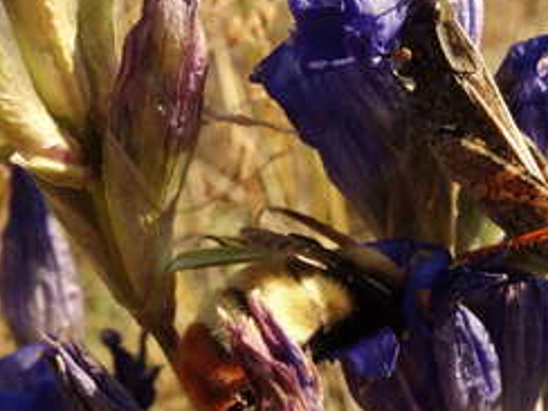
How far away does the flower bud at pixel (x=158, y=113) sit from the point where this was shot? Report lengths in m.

0.139 m

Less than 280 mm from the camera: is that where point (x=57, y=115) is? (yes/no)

yes

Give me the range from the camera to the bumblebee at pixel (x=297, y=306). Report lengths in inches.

5.6 in

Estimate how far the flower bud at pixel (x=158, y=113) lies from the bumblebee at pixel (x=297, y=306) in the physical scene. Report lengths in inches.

0.8 in

